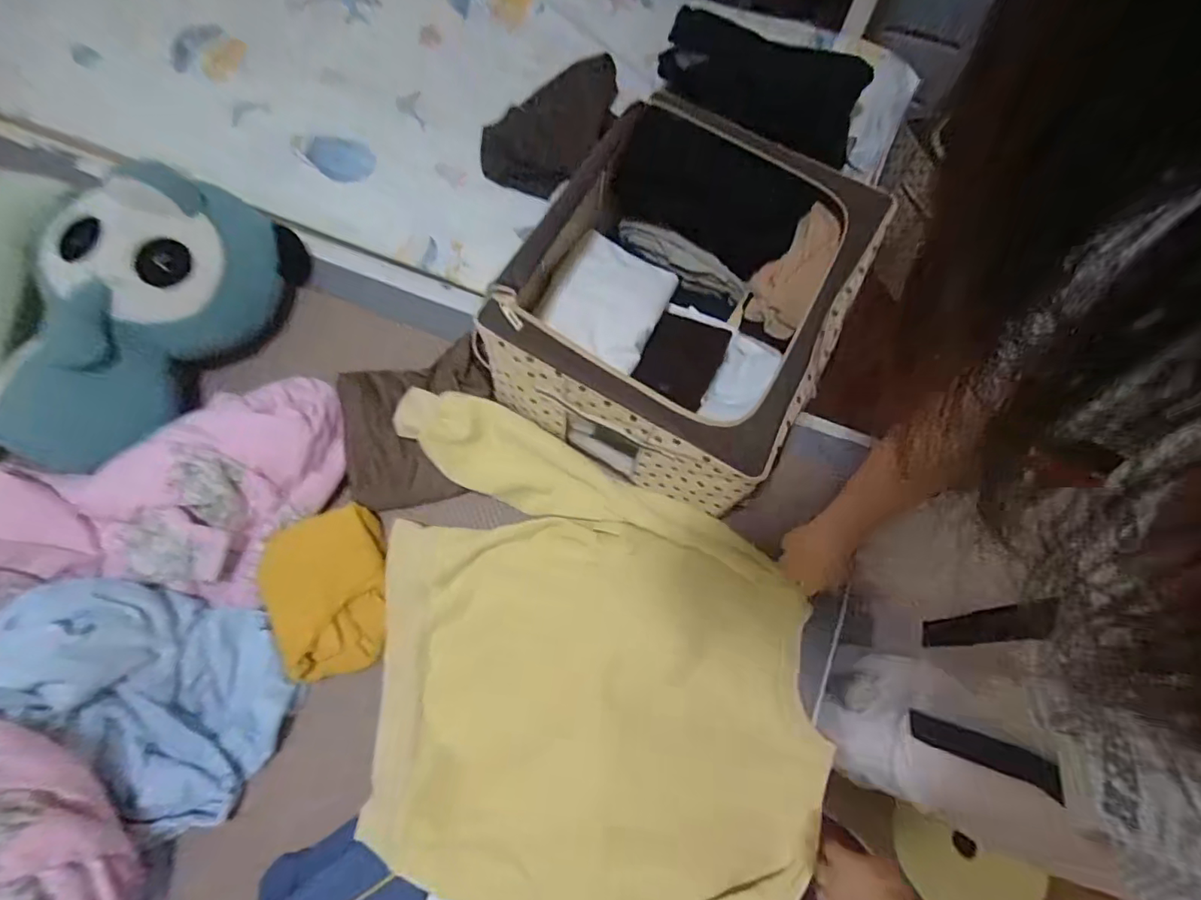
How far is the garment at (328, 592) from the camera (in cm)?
75.7
